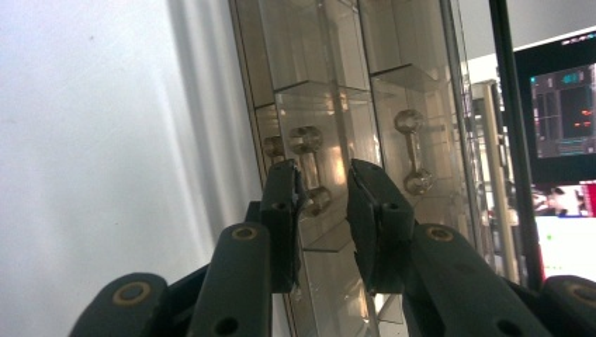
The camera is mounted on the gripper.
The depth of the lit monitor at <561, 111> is 59 inches.
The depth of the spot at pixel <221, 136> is 6 inches.
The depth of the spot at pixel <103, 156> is 4 inches.
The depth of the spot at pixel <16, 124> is 4 inches.
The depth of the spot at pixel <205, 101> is 6 inches.
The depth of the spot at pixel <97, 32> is 4 inches.
